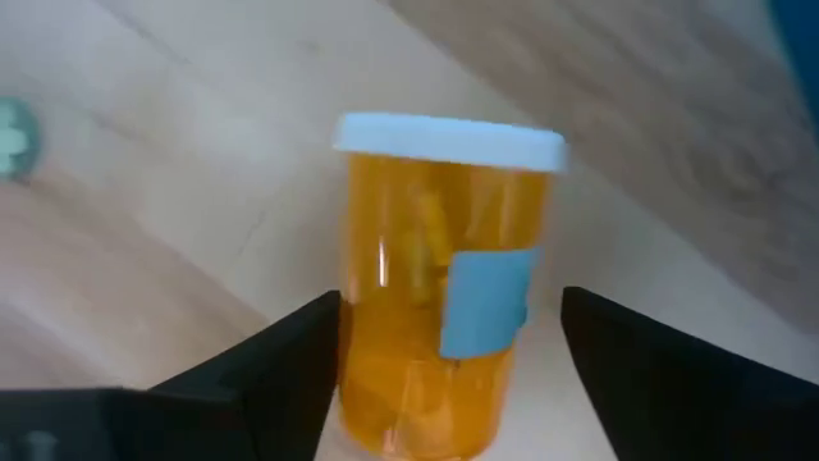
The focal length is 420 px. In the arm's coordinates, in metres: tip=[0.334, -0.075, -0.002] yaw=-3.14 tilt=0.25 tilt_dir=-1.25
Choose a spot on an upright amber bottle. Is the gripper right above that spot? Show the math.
Upright amber bottle: pixel (440, 282)
Spot straight below the gripper: (451, 306)
Offset right in the image ≈ -0.002 m
Offset up in the image ≈ 0.013 m
Image right, in the arm's axes = (cos(yaw), sin(yaw)) = (cos(-3.14), sin(-3.14)) = (-1.000, -0.002)
Image up, in the arm's axes = (-sin(yaw), cos(yaw)) = (0.002, -1.000)
Move = offset right × image right + offset up × image up = -0.002 × (-1.000, -0.002) + 0.013 × (0.002, -1.000) = (0.002, -0.013) m
Target = tip + move = (0.334, -0.075) + (0.002, -0.013) = (0.336, -0.088) m
Length of the move = √(0.002² + (-0.013)²) = 0.013 m
Lined up (within 0.02 m)? 0.013 < 0.02, so yes
